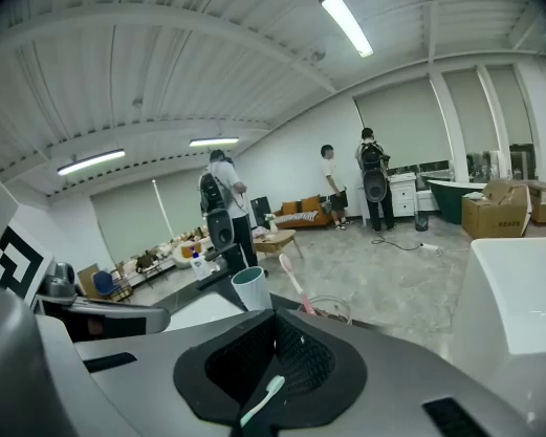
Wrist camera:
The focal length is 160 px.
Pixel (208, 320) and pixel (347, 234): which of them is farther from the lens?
Pixel (347, 234).
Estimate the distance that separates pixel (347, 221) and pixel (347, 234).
Roughly 1.7 ft in a straight line.
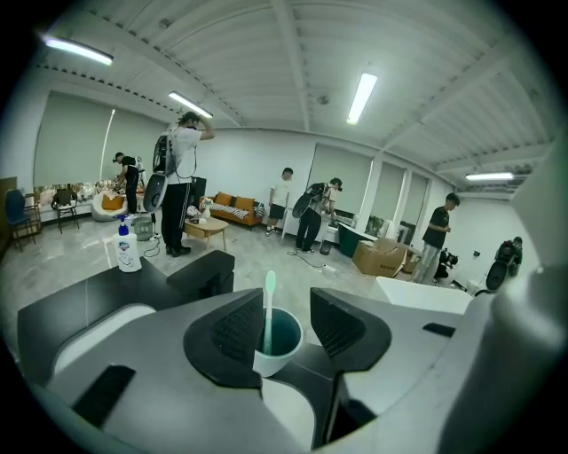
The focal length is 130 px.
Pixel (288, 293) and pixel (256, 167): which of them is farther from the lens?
Pixel (256, 167).
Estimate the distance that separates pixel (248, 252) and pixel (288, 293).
Roughly 3.3 ft in a straight line.
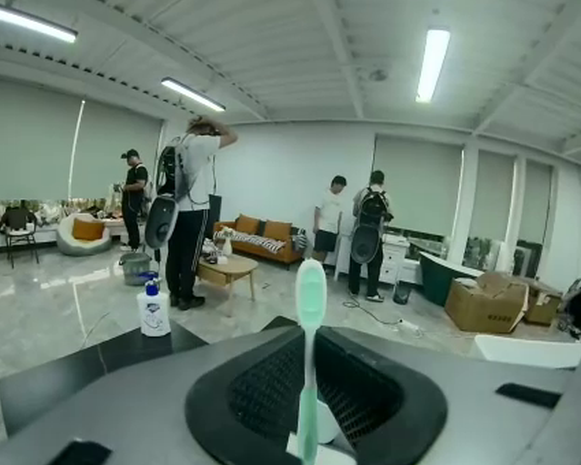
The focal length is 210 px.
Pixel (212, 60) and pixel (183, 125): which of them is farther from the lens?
Pixel (183, 125).
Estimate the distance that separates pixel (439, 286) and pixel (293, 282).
Roughly 6.7 ft in a straight line.
